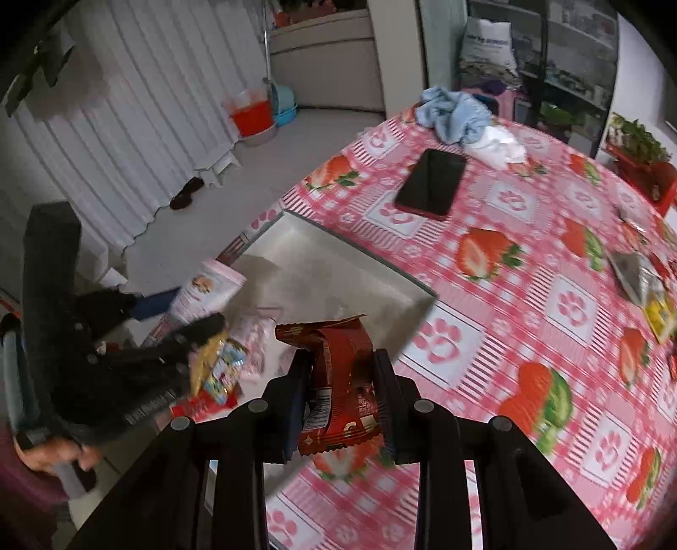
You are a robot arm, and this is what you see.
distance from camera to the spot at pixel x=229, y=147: 1.50 m
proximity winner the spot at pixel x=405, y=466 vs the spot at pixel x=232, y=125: the spot at pixel x=405, y=466
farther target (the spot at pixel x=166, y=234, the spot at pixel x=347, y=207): the spot at pixel x=166, y=234
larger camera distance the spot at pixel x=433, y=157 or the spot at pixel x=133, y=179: the spot at pixel x=133, y=179
